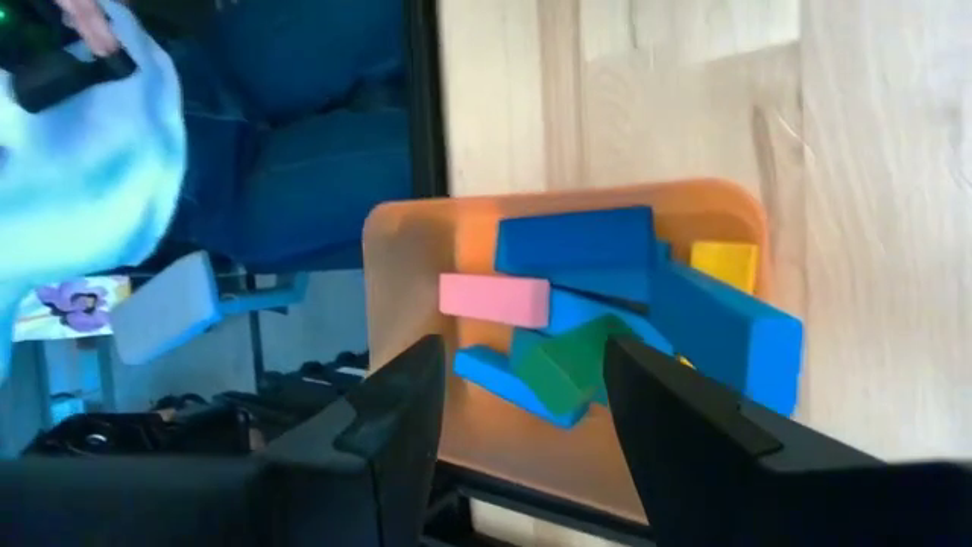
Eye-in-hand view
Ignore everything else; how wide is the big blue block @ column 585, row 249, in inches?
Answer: 1.4 inches
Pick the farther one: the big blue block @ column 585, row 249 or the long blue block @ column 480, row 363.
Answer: The long blue block
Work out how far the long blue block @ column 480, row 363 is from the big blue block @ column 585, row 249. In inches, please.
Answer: 3.5 inches
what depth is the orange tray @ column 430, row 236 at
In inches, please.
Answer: 11.1 inches
